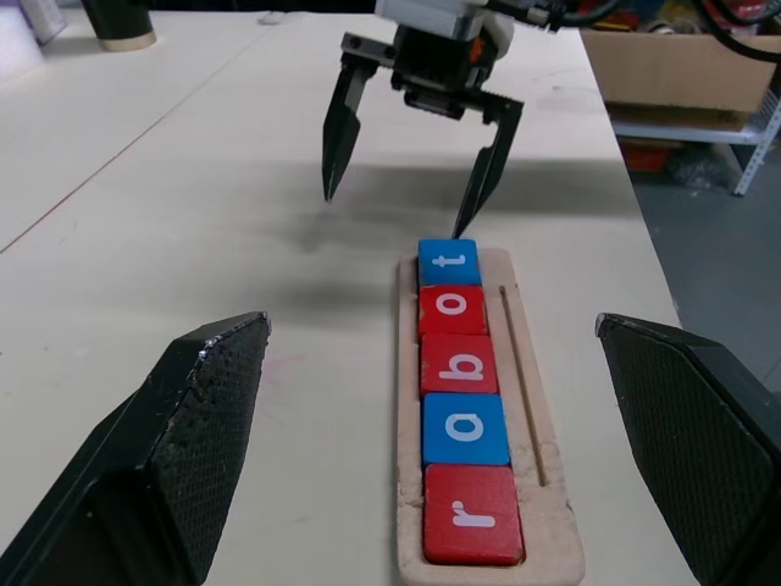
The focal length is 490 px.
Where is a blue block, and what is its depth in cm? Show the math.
Location: (465, 432)
Edge pixels: (424, 428), (505, 430)
Size in pixels = √((505 - 424)² + (430 - 428)²) = 81 px
True size ≈ 3.1 cm
Depth = focal length × true size / size in pixels = 490 × 3.1 / 81 = 18.8 cm
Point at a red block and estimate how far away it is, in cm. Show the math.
Location: (470, 507)
Edge pixels: (424, 515), (518, 515)
Size in pixels = 518 - 424 = 94 px
True size ≈ 3.1 cm
Depth = focal length × true size / size in pixels = 490 × 3.1 / 94 = 16.2 cm
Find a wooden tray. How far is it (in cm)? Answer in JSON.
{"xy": [554, 562], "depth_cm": 15.2}
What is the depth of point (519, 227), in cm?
29.4
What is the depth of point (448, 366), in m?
0.20
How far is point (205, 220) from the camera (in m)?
0.31
